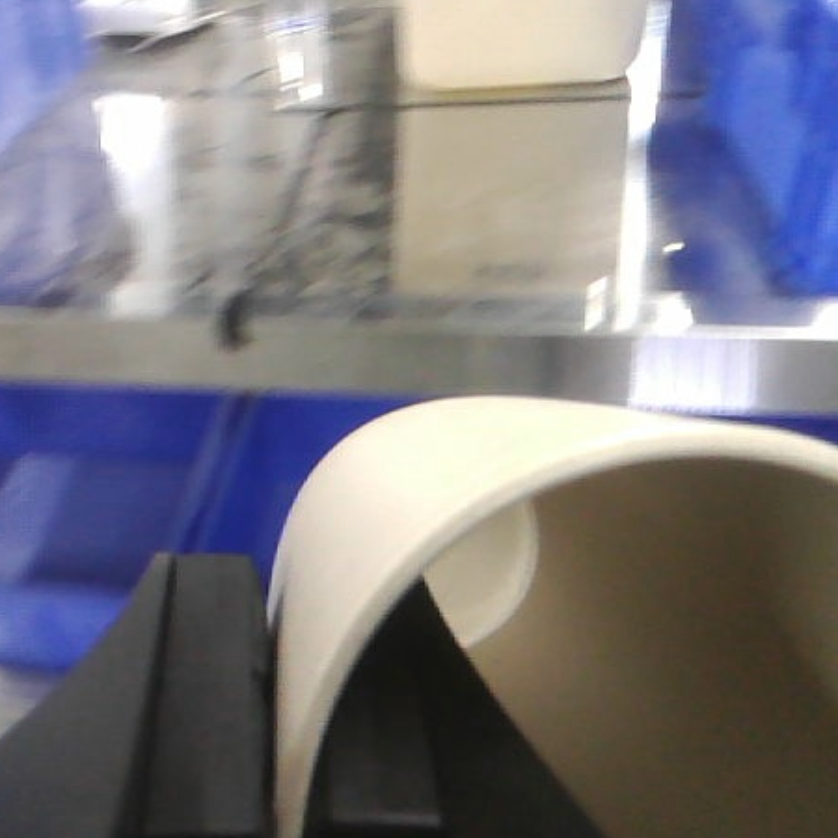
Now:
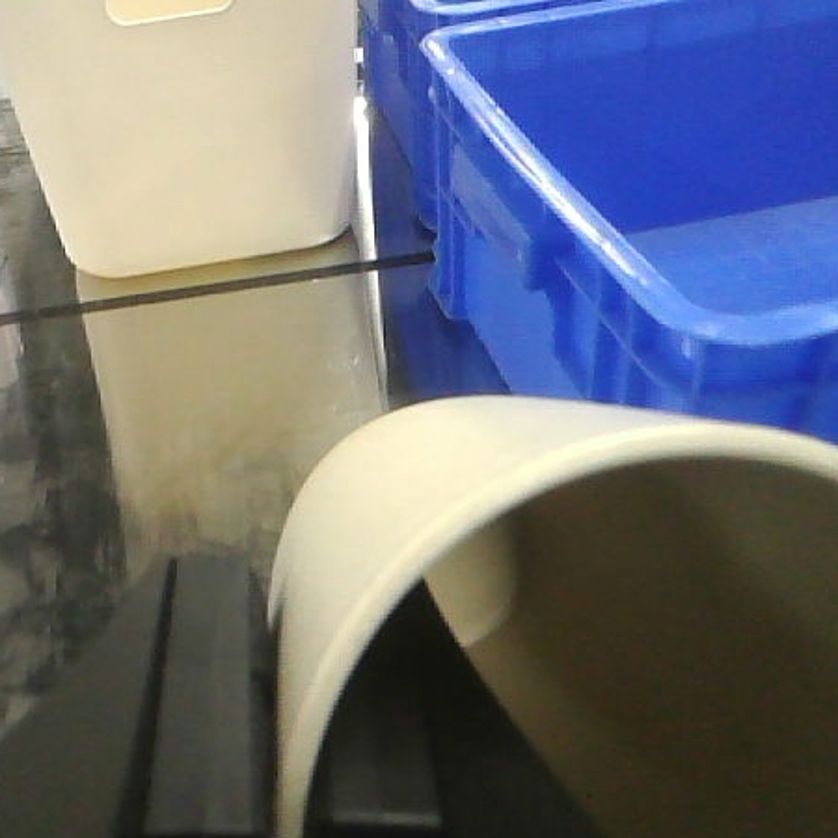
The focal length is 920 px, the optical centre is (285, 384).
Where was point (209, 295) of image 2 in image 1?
[515, 105]
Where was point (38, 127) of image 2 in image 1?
out of view
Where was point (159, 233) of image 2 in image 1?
[485, 53]
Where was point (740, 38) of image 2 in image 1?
out of view
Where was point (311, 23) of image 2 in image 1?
out of view
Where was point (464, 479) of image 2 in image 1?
on the gripper
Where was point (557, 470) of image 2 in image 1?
on the gripper
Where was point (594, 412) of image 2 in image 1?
on the gripper
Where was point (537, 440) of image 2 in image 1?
on the gripper
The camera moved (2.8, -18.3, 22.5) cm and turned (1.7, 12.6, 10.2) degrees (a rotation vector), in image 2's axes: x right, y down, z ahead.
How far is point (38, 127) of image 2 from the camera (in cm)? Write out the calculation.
Match in image 1: out of view, so can't triangulate
Estimated depth: about 59.6 cm
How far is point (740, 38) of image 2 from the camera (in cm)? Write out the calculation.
Match in image 1: out of view, so can't triangulate
Estimated depth: about 55.5 cm
